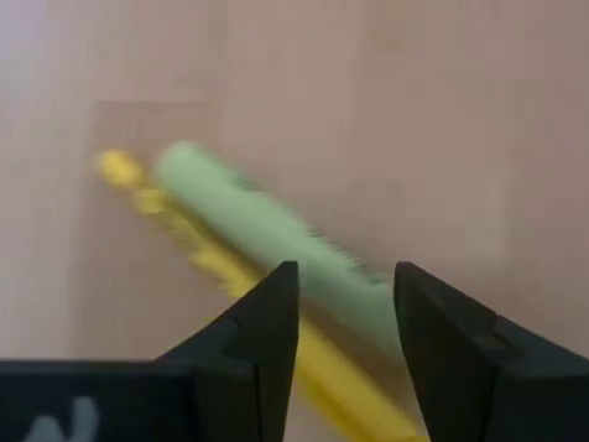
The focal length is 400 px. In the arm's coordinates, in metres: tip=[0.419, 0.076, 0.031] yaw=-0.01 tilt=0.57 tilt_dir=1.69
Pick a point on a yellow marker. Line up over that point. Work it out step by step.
Yellow marker: at (319, 378)
Going straight down, the gripper lands at: (344, 293)
Error right in the picture ≈ -0.008 m
Error up in the picture ≈ -0.024 m
Picture right, in the arm's axes = (cos(yaw), sin(yaw)) = (cos(-0.01), sin(-0.01)) = (1.000, -0.010)
Picture up, in the arm's axes = (-sin(yaw), cos(yaw)) = (0.010, 1.000)
Move = error right × picture right + error up × picture up = -0.008 × (1.000, -0.010) + (-0.024) × (0.010, 1.000) = (-0.008, -0.024) m
New position = tip + move = (0.419, 0.076) + (-0.008, -0.024) = (0.411, 0.052) m
Distance to move = √((-0.008)² + (-0.024)²) = 0.025 m
Lined up already (within 0.02 m)? 0.025 ≥ 0.02, so no
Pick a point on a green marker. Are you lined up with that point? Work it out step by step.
Green marker: at (270, 242)
Going straight down, the gripper lands at: (344, 293)
Error right in the picture ≈ -0.021 m
Error up in the picture ≈ 0.015 m
Picture right, in the arm's axes = (cos(yaw), sin(yaw)) = (cos(-0.01), sin(-0.01)) = (1.000, -0.010)
Picture up, in the arm's axes = (-sin(yaw), cos(yaw)) = (0.010, 1.000)
Move = error right × picture right + error up × picture up = -0.021 × (1.000, -0.010) + 0.015 × (0.010, 1.000) = (-0.021, 0.015) m
New position = tip + move = (0.419, 0.076) + (-0.021, 0.015) = (0.398, 0.091) m
Distance to move = √((-0.021)² + 0.015²) = 0.026 m
Lined up (within 0.02 m)? 0.026 ≥ 0.02, so no
